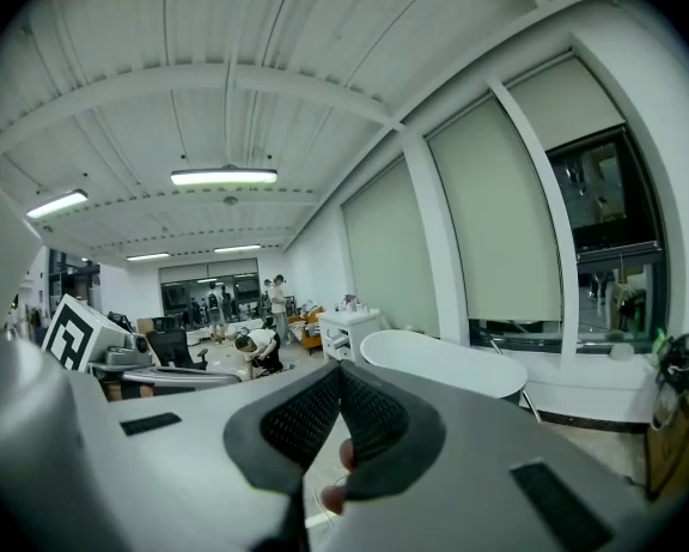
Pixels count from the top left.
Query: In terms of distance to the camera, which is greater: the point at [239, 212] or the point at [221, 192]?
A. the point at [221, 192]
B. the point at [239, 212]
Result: B
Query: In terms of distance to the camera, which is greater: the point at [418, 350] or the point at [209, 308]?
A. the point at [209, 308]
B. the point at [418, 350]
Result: A
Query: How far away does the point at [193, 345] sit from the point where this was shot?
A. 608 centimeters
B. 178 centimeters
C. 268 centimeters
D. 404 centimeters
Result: D
